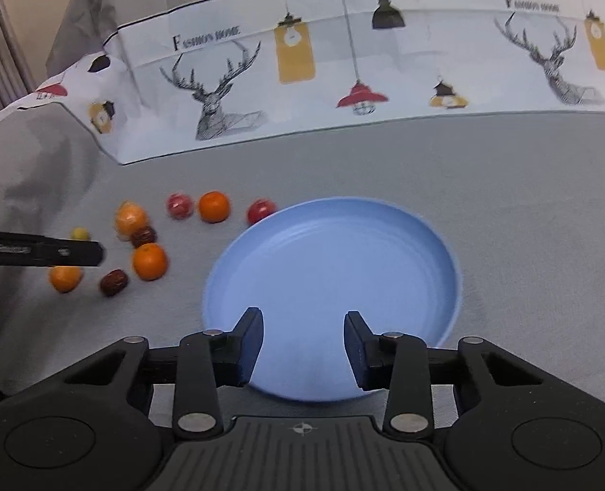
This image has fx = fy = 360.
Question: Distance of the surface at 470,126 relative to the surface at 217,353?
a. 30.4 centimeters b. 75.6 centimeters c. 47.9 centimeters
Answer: c

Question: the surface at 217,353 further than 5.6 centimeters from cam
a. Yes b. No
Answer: a

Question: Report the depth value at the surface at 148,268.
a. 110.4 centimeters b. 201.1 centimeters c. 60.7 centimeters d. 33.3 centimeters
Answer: d

